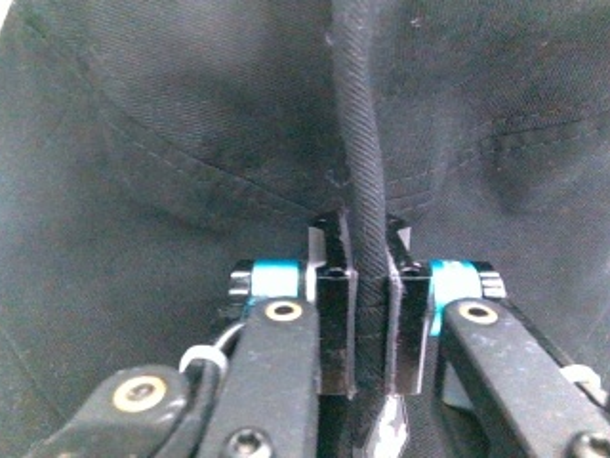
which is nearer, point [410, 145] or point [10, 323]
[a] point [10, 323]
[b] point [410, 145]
b
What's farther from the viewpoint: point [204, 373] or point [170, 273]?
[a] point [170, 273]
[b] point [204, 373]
a
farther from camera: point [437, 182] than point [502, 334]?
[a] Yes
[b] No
a
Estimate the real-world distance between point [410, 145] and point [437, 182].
21 mm.
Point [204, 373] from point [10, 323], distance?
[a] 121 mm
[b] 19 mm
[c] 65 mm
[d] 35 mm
a
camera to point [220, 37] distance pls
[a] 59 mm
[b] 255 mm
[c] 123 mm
c
